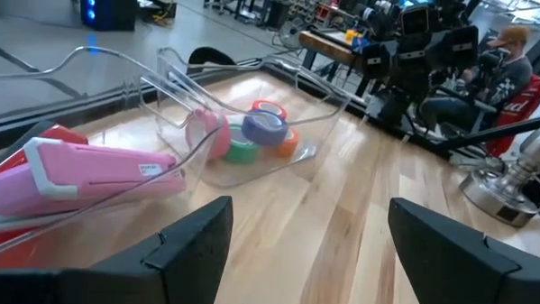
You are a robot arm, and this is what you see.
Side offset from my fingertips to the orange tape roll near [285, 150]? 0.012 metres left, more or less.
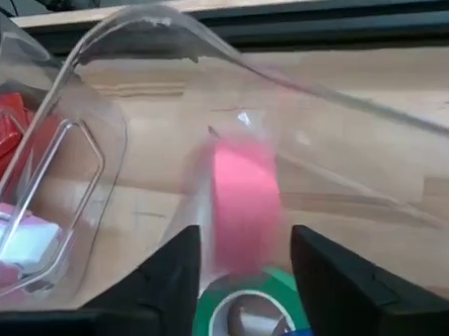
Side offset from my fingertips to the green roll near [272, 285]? 0.014 metres right, more or less.
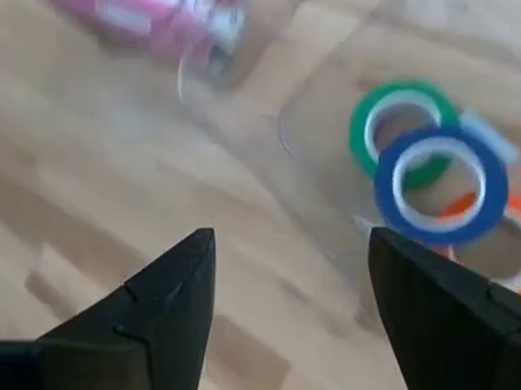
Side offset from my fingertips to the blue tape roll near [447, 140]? 0.082 metres right, more or less.
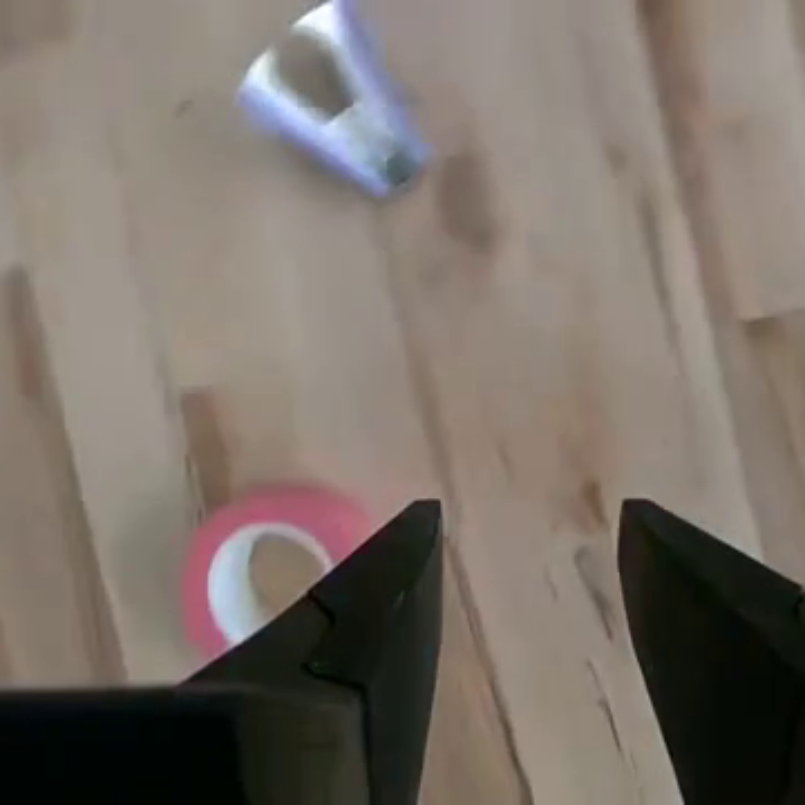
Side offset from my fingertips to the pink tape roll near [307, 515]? 0.062 metres left, more or less.
